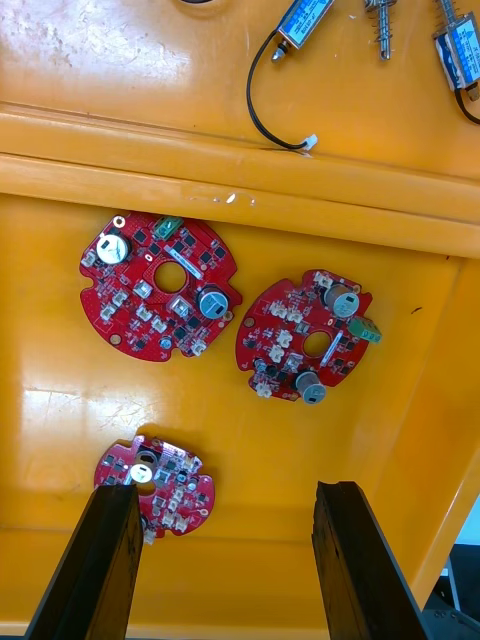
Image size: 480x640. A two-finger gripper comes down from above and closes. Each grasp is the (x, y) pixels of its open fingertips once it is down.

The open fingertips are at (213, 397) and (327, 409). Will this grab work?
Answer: No

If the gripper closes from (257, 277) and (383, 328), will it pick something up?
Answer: Yes

